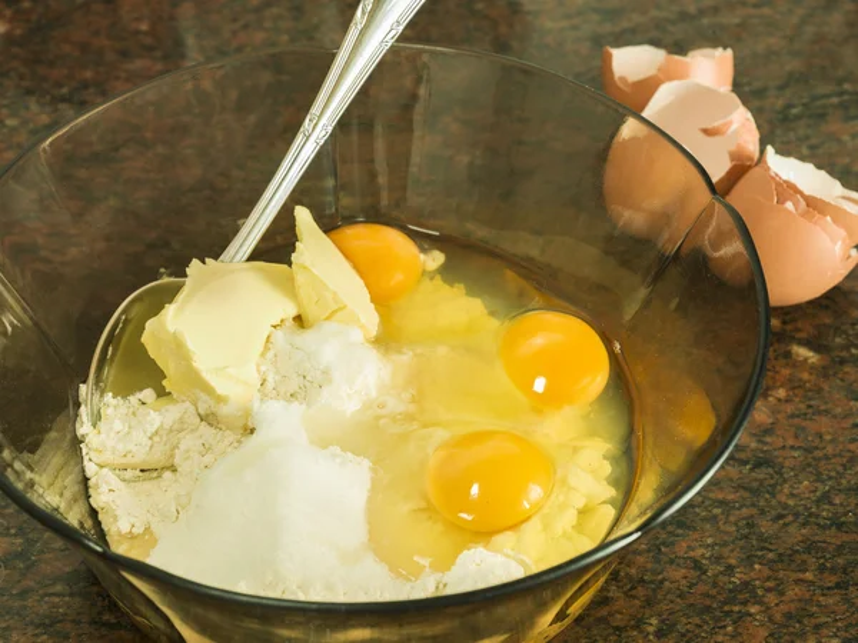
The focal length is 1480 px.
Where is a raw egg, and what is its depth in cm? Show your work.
Position in the image: (488, 480)
Endpoints: (426, 483), (552, 477)
Apparent span = √((552 - 426)² + (483 - 477)²) = 126 px
Real span ≈ 3.9 cm
Distance from the camera = focal length · real span / apparent span = 1480 · 3.9 / 126 = 45.8 cm
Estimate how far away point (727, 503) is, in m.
0.495
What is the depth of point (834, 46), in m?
0.673
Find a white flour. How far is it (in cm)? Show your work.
Position in the image: (262, 482)
Endpoints: (82, 439), (524, 572)
Apparent span = √((524 - 82)² + (572 - 439)²) = 462 px
Real span ≈ 14.2 cm
Distance from the camera = focal length · real span / apparent span = 1480 · 14.2 / 462 = 45.5 cm
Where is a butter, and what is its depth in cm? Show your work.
Position in the image: (220, 335)
Endpoints: (190, 402), (255, 262)
Apparent span = √((255 - 190)² + (402 - 262)²) = 154 px
Real span ≈ 5.0 cm
Distance from the camera = focal length · real span / apparent span = 1480 · 5.0 / 154 = 48.1 cm
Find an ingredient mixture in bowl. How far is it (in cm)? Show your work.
Position in the image: (361, 426)
Endpoints: (82, 443), (627, 409)
Apparent span = √((627 - 82)² + (443 - 409)²) = 546 px
Real span ≈ 17.6 cm
Distance from the camera = focal length · real span / apparent span = 1480 · 17.6 / 546 = 47.7 cm
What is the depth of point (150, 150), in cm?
53.0
